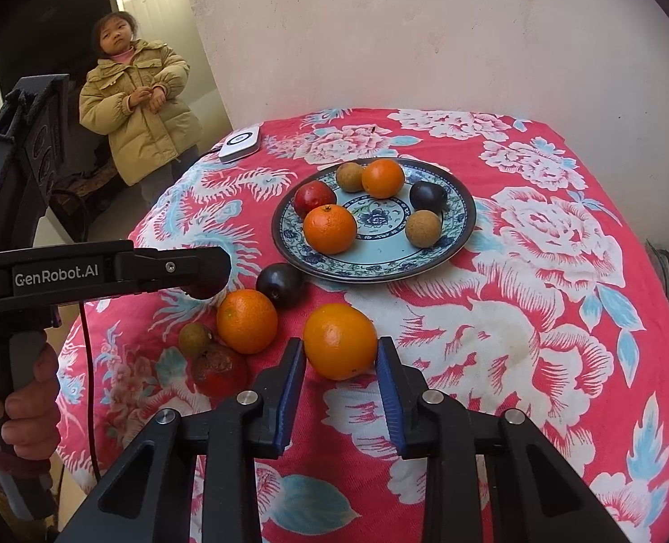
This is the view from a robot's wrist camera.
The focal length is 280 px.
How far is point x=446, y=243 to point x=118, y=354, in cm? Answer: 25.8cm
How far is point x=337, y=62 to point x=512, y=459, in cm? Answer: 46.2cm
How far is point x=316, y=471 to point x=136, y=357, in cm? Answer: 15.4cm
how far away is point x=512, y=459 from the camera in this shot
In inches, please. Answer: 1.8in
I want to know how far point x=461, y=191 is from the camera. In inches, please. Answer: 7.4in
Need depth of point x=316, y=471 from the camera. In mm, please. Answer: 100mm
